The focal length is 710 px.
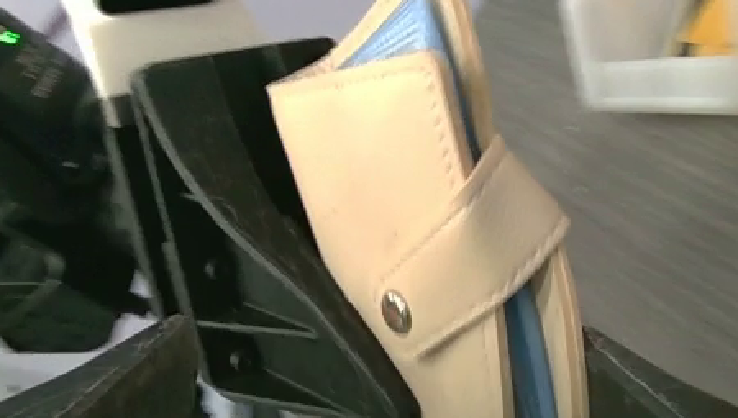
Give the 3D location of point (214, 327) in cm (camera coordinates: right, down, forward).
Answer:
(-4.7, 3.6, 21.4)

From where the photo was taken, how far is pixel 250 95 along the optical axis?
221 mm

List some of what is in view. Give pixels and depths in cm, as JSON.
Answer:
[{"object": "small round metal stud", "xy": [399, 307], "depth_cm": 15.5}]

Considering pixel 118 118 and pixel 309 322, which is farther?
pixel 118 118

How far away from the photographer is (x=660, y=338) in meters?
0.34

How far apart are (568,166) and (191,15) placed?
0.29 metres

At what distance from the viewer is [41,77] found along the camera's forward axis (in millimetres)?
267

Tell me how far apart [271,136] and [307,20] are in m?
0.53

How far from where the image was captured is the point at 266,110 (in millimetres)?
223

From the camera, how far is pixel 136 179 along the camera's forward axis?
0.22m

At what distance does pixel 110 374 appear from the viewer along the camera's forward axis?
107 mm

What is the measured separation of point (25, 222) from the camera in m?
0.30

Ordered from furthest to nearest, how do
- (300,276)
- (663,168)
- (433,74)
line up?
(663,168) > (300,276) > (433,74)

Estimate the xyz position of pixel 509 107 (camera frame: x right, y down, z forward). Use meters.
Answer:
(0.107, -0.077, 0.545)

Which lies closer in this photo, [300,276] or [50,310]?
[300,276]

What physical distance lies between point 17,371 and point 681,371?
15.89 inches

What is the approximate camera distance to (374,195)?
15.6cm
